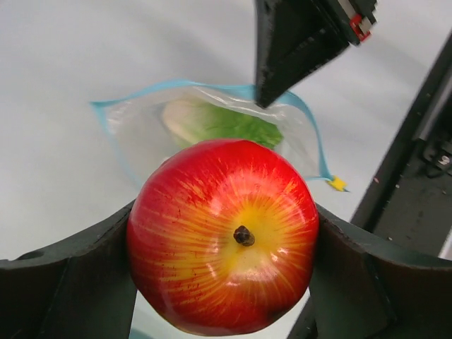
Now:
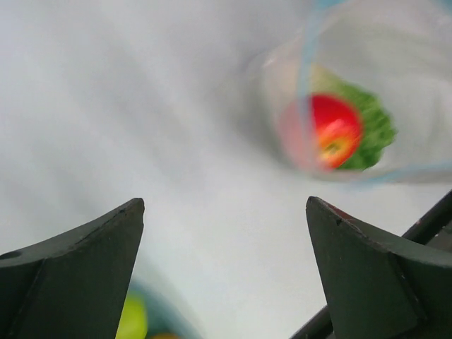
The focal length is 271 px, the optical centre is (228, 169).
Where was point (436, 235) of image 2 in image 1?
[397, 186]
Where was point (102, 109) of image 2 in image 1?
[56, 183]
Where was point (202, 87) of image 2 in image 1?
[129, 136]
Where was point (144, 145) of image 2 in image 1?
[97, 199]
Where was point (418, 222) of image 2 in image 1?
[376, 180]
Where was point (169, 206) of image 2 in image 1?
hidden
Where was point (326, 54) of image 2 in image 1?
[225, 69]
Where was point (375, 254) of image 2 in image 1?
on the gripper
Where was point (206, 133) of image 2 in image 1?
[145, 172]
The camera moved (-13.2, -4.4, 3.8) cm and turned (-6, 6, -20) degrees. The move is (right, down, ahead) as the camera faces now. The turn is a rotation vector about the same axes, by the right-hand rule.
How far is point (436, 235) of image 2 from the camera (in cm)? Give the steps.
Same point in image 1: (397, 186)
Lens distortion: too large to triangulate
Depth: about 45.8 cm
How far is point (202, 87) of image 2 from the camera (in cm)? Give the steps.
Same point in image 1: (129, 136)
Lens distortion: small
Corrected for the turn = (129, 136) rotated by (6, -6, 20) degrees = (117, 66)
Disparity in x = 117 - 202 = -85 px
Pixels from centre = 117 - 228 = -111 px
Depth = (focal length * move right - pixels from centre * move ahead) / disparity = (271 * (-13.2) - (-111) * 3.8) / (-85) = (-3577.2 - (-421.8)) / (-85) = -3155.4 / (-85) = 37.1 cm
